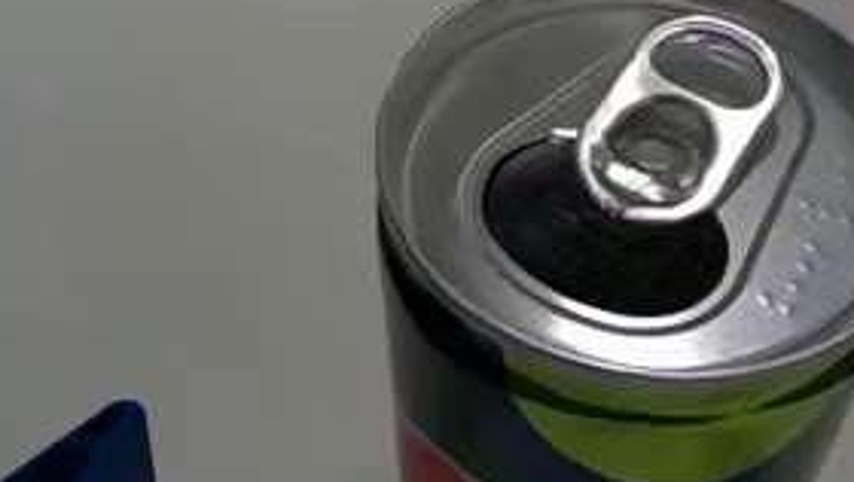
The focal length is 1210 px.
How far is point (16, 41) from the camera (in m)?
0.249
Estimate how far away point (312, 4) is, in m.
0.270
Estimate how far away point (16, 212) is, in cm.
21.7
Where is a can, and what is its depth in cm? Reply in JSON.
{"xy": [623, 291], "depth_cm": 9.9}
